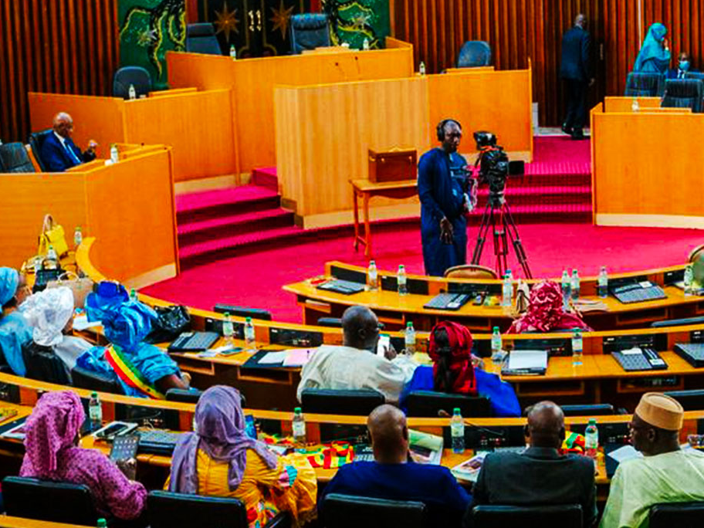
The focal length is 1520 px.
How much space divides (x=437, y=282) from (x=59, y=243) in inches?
105

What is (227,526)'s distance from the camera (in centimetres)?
586

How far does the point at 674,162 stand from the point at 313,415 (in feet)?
26.3

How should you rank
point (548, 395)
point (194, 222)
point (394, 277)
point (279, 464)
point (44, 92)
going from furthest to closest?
point (44, 92)
point (194, 222)
point (394, 277)
point (548, 395)
point (279, 464)

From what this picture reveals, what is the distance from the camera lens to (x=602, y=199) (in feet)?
48.2

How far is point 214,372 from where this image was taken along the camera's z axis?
876 cm

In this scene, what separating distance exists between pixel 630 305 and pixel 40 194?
5003 millimetres

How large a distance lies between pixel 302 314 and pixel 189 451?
18.5 feet

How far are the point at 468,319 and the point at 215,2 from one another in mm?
9372

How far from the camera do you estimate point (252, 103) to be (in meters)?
15.6

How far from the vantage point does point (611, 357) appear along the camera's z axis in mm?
8429

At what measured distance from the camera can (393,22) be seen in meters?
18.5

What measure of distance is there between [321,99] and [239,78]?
1.60m

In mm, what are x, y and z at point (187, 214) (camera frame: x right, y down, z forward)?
(-1556, -469, 14562)

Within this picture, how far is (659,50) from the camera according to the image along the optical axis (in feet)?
53.3

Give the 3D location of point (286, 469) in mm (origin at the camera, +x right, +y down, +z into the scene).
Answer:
(-268, 847, 6274)

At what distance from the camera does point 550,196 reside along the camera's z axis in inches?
604

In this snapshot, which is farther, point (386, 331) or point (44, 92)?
point (44, 92)

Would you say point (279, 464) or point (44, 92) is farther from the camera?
point (44, 92)

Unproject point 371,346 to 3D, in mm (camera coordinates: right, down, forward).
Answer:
(101, 424, 7778)

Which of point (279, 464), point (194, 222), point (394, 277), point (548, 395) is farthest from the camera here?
point (194, 222)

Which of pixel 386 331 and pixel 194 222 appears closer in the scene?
pixel 386 331

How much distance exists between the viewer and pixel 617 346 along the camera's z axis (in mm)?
8459
